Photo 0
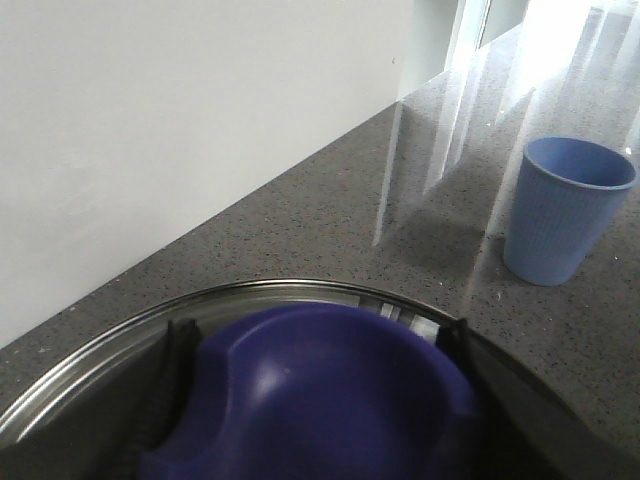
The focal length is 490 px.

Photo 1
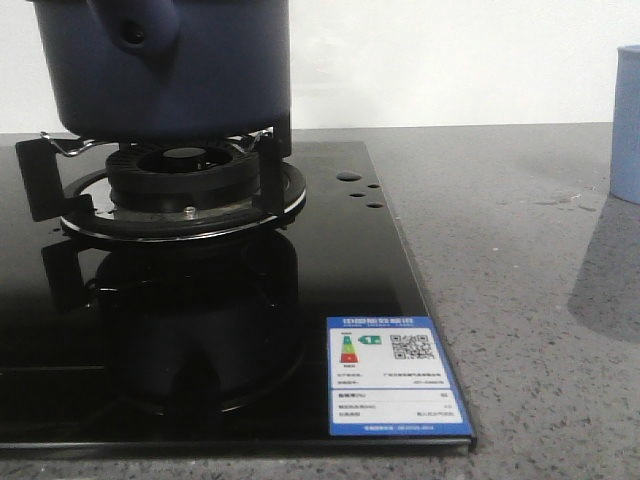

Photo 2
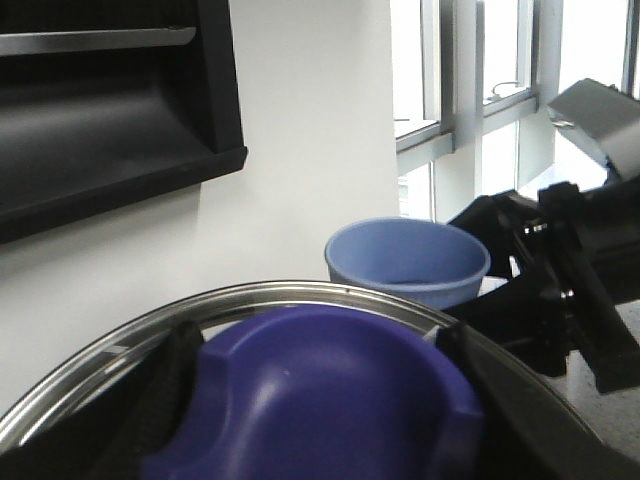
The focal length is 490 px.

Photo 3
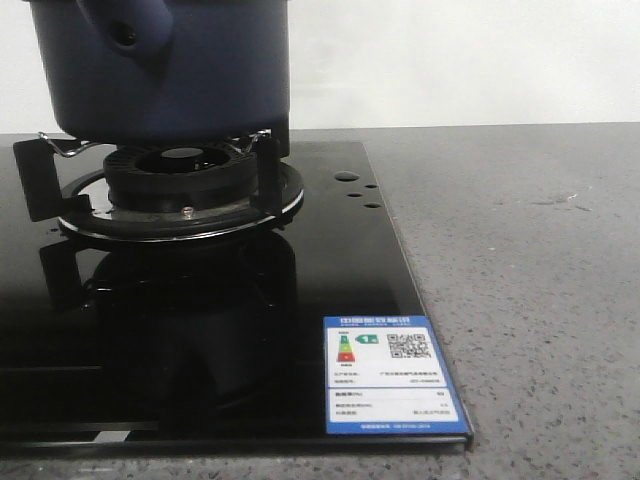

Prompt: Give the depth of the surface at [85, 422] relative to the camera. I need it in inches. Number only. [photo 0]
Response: 2.8

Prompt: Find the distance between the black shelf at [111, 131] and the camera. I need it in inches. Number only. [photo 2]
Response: 15.9

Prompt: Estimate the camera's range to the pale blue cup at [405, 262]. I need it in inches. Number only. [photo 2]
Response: 12.1

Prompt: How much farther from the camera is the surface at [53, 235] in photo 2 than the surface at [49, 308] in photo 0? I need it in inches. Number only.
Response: 2.5

